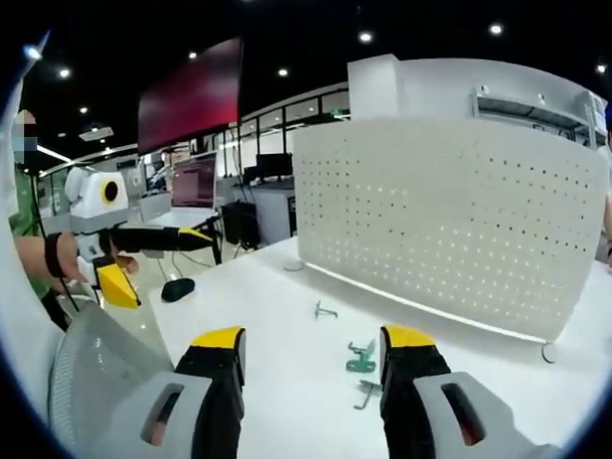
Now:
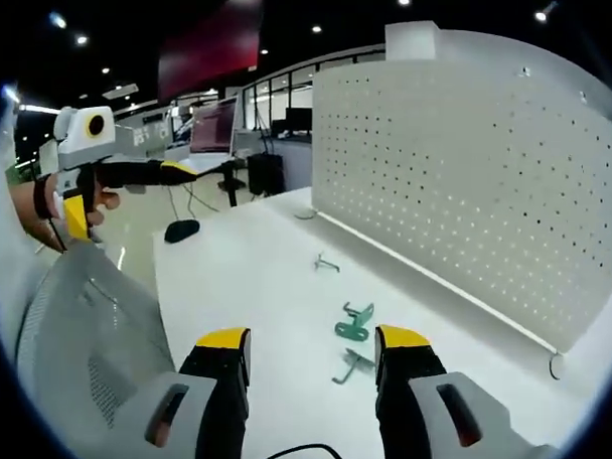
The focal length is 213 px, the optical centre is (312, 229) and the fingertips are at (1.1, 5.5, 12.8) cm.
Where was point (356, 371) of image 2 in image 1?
[373, 397]
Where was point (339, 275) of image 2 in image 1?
[338, 320]
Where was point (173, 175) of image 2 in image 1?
[190, 241]
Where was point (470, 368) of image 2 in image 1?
[472, 372]
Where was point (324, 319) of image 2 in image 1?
[331, 359]
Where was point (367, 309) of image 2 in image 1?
[371, 345]
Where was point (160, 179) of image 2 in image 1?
[178, 245]
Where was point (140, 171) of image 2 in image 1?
[156, 237]
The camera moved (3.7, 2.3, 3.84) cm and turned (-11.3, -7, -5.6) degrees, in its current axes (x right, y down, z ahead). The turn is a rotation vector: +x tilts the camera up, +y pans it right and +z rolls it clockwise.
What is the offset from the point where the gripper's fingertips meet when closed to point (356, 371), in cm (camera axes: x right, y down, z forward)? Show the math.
In image 1: (373, 397)
Lens distortion: too large to triangulate
Depth by eye ≈ 20.5 cm
Right of the camera ≈ 5.2 cm
Down from the camera ≈ 16.6 cm
From the fingertips = (right, down, depth) − fingertips = (5.2, 16.6, 20.5) − (1.1, 5.5, 12.8) = (4.1, 11.1, 7.7) cm
Would closing now pinch that exact spot? no
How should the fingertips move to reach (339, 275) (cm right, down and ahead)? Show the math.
In image 1: (338, 320)
Lens distortion: small
Corrected for the turn = (338, 320) rotated by (11.3, 7, 5.6) degrees = (356, 278)
Disparity in x = 356 − 339 = 17 px
Pixels from centre = 356 − 312 = 44 px
Depth = (focal length × move right − pixels from centre × move ahead) / disparity = (213 × 3.7 − 44 × 3.84) / 17 = (788.1 − 168.96) / 17 = 619.14 / 17 = 36.4 cm
Right of the camera = (x − centre x) × depth / focal length = (339 − 312) × 36.4 / 213 = 4.6 cm
Down from the camera = (y − centre y) × depth / focal length = (275 − 229) × 36.4 / 213 = 7.9 cm
From the fingertips = (right, down, depth) − fingertips = (4.6, 7.9, 36.4) − (1.1, 5.5, 12.8) = (3.5, 2.4, 23.6) cm
Would closing now pinch that exact spot? no
